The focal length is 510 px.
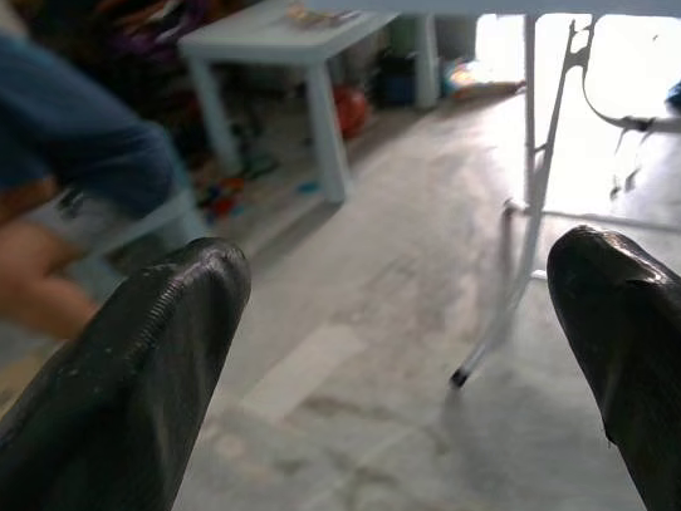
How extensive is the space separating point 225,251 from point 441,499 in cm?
86.4

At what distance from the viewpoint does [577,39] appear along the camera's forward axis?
30.36 inches

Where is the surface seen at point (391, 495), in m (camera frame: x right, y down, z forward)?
(0.084, 0.396, 0.857)

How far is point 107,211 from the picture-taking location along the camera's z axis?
3.333 ft

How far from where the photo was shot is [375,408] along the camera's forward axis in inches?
38.36

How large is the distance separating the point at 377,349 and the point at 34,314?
642mm

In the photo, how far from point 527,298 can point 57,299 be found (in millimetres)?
940

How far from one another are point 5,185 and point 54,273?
17.2 cm

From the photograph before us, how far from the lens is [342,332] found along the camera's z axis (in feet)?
3.719

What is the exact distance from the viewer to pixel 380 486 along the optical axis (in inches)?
34.21

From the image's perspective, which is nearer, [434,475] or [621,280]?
[621,280]

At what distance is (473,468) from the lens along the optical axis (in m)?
0.861

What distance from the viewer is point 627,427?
75 mm

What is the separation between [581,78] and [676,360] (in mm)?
895

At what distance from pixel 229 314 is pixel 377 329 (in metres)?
1.043

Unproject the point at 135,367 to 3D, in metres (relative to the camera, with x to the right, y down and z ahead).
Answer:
(-0.024, 0.013, 0.062)

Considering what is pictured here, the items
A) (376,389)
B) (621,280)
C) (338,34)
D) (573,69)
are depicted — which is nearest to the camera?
(621,280)

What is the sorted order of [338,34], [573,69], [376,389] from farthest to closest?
[338,34] > [376,389] > [573,69]

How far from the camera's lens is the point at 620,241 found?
8.7 centimetres

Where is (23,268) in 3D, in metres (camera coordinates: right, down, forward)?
(-0.547, 0.021, 0.914)

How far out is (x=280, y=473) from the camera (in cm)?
91.4

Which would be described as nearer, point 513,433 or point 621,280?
point 621,280

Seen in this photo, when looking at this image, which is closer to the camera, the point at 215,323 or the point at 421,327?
the point at 215,323
